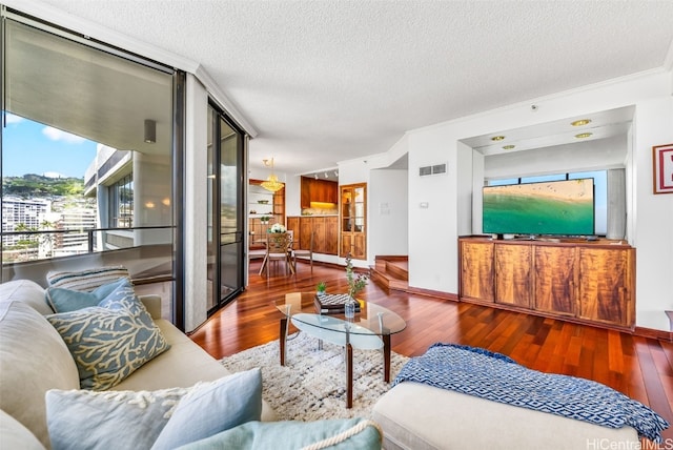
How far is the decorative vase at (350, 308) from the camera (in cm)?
221.7
